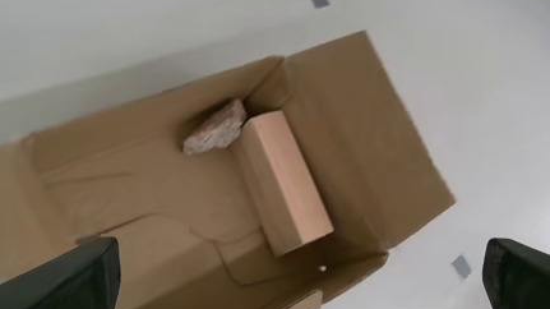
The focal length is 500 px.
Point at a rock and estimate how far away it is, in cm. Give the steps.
Location: (220, 130)
Opposite edges: (192, 154), (244, 109)
Apparent size = √((244 - 192)² + (154 - 109)²) = 69 px
True size ≈ 6.6 cm
Depth = focal length × true size / apparent size = 500 × 6.6 / 69 = 47.8 cm
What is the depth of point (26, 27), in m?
0.463
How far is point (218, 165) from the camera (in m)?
0.498
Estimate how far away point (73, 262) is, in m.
0.089
